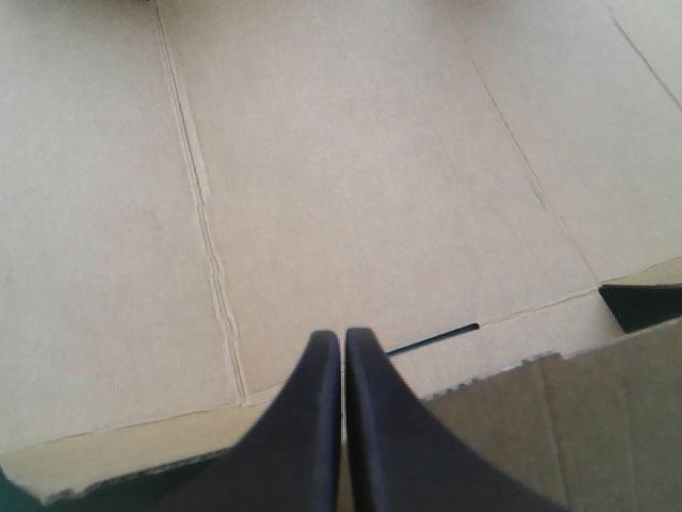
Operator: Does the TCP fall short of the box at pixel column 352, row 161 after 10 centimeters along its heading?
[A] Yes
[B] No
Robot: A
